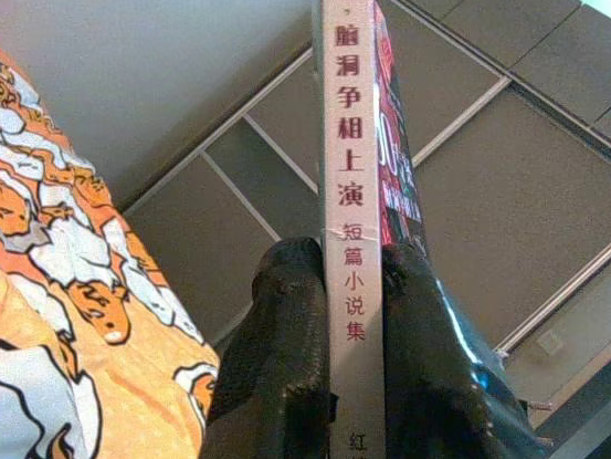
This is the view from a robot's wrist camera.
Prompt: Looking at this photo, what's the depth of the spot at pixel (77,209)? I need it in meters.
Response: Close to 0.809m.

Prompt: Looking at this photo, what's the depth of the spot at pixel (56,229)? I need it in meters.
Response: Close to 0.680m.

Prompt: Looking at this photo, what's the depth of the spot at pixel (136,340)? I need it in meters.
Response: Close to 0.637m.

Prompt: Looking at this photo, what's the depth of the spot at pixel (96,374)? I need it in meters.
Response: Close to 0.503m.

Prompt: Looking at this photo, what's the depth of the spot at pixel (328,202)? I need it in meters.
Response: Close to 0.075m.

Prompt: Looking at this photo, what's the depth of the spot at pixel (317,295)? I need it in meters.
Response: Close to 0.071m.

